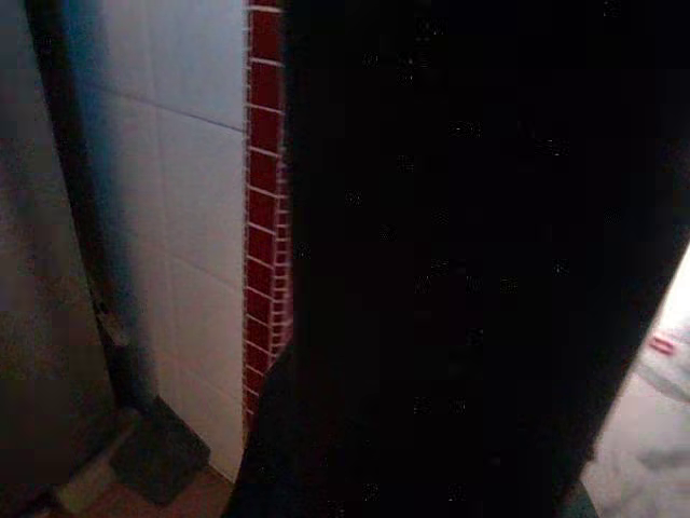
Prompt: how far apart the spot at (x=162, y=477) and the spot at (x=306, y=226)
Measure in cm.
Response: ~98 centimeters

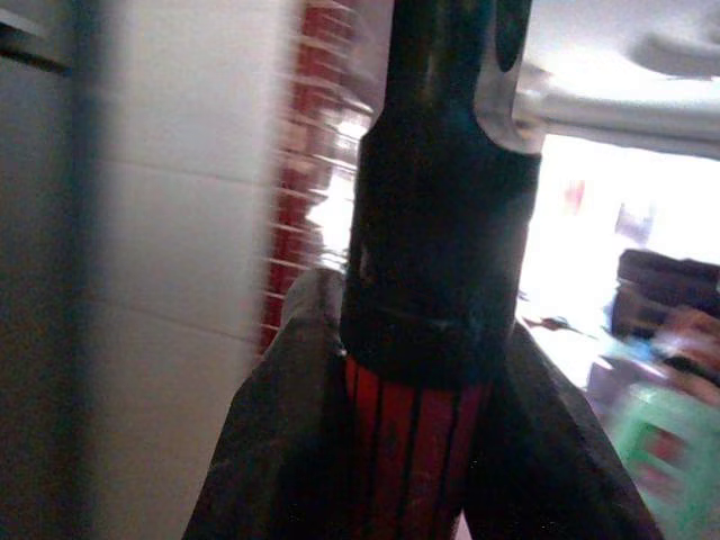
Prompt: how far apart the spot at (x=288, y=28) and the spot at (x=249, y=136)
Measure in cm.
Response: ~15 centimeters

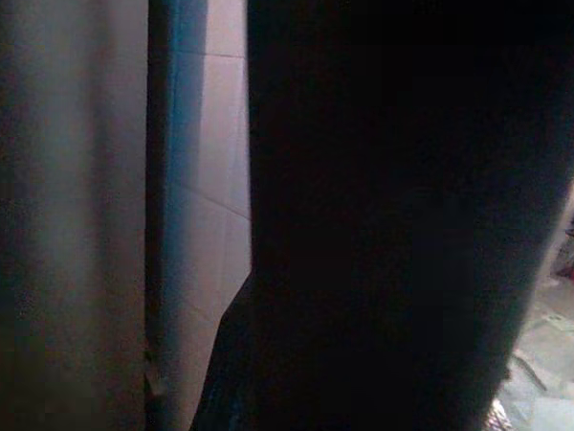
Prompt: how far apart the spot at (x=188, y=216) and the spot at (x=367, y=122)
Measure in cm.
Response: ~67 centimeters

